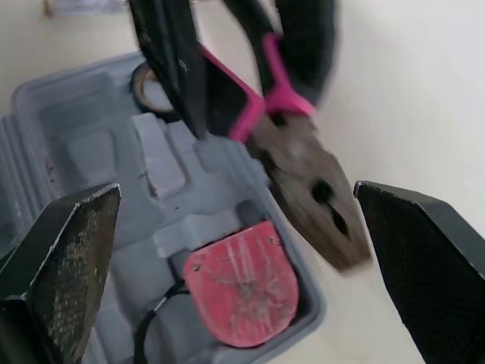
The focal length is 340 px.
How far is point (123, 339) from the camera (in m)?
0.174
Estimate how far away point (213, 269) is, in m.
0.186
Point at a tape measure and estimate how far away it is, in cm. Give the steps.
Position in the image: (243, 283)
Edges: (222, 239), (267, 340)
Size in pixels = √((267 − 222)² + (340 − 239)²) = 111 px
True size ≈ 5.7 cm
Depth = focal length × true size / size in pixels = 340 × 5.7 / 111 = 17.5 cm
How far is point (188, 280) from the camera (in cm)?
18.2
